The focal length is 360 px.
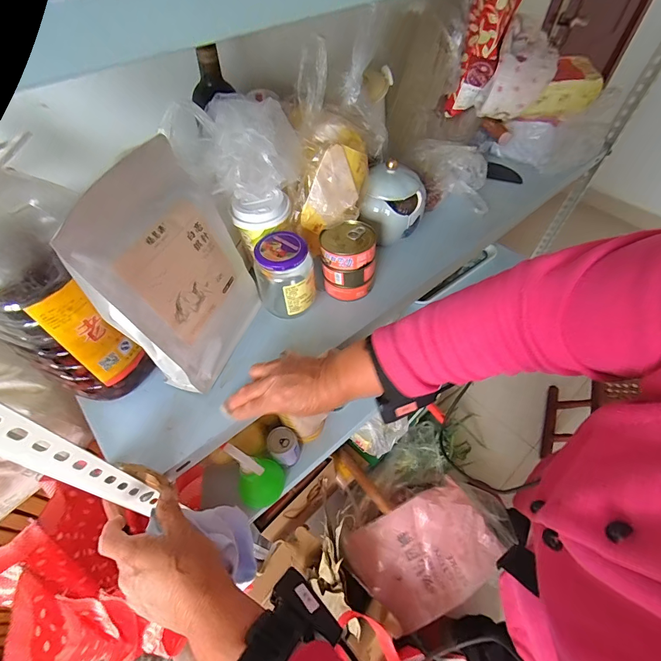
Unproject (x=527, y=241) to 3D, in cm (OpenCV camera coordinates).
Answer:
(61.7, -27.9, 111.7)

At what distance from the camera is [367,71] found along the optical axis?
669 mm

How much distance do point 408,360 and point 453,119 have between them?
679mm

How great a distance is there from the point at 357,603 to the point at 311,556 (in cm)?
14.5

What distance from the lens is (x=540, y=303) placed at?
0.30 m

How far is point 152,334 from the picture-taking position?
39.5cm

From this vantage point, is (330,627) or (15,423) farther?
(330,627)

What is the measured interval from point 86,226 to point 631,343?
449 mm

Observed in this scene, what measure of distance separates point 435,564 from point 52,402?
0.97 metres

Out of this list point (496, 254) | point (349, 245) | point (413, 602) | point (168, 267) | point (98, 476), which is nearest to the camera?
point (98, 476)

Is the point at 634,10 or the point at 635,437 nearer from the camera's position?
the point at 635,437

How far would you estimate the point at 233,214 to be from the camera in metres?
0.49

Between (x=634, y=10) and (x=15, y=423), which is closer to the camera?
(x=15, y=423)

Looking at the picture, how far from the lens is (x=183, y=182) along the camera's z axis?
1.374 ft

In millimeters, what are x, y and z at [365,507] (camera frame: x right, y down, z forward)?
(105, 524, 1058)

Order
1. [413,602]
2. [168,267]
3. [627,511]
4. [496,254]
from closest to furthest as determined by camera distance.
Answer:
[627,511], [168,267], [413,602], [496,254]

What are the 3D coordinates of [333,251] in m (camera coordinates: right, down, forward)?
(0.005, -0.111, 0.506)

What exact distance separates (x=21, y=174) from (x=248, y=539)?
0.49m

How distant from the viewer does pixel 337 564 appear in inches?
32.05

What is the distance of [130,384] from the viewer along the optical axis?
1.543 feet

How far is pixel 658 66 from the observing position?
70.2cm

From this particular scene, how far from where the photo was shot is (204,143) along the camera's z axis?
18.68 inches

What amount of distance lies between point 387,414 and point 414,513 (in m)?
0.72
